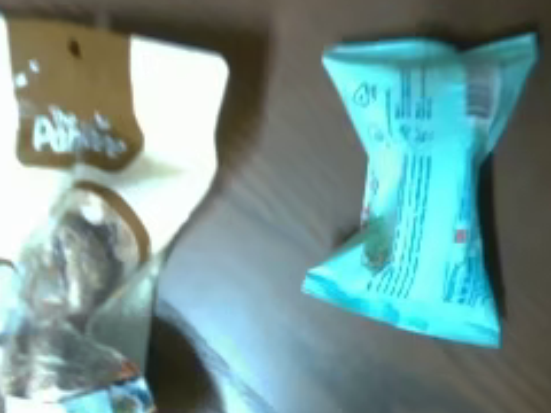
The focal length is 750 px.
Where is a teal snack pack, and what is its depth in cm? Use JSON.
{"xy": [430, 97], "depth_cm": 28.7}
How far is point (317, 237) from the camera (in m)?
0.340
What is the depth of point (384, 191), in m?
0.300
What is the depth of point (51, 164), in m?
0.342
